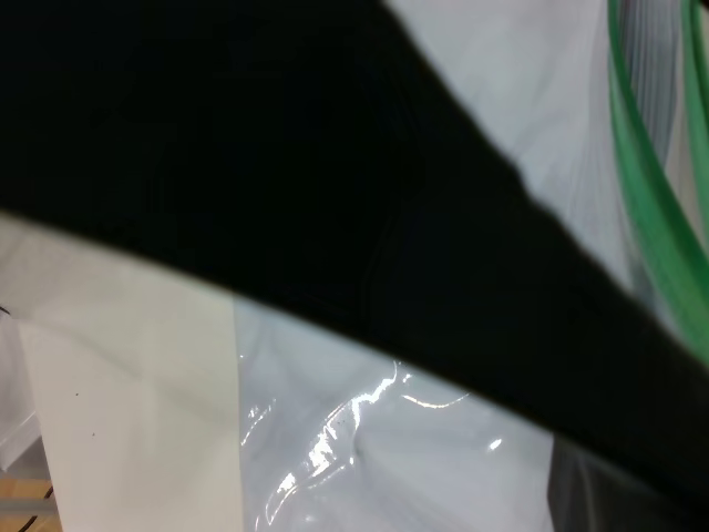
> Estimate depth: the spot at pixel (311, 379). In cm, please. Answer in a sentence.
The spot at pixel (311, 379) has a depth from the camera of 26.8 cm.
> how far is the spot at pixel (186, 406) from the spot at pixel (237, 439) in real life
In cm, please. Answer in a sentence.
The actual distance between the spot at pixel (237, 439) and the spot at pixel (186, 406) is close to 3.5 cm.
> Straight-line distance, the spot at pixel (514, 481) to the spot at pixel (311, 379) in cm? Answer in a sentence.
A string stretched from the spot at pixel (514, 481) to the spot at pixel (311, 379) would measure 8.9 cm.
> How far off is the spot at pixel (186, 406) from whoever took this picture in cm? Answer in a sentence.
The distance from the camera to the spot at pixel (186, 406) comes out to 30.2 cm.
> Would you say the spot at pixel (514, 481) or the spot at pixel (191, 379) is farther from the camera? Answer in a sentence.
Between the spot at pixel (514, 481) and the spot at pixel (191, 379), the more distant from the lens is the spot at pixel (191, 379).
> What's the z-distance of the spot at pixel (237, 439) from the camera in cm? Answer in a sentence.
The spot at pixel (237, 439) lies at roughly 28.1 cm from the camera.
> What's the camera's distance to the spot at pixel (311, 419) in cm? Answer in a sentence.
From the lens, the spot at pixel (311, 419) is about 26.3 cm away.
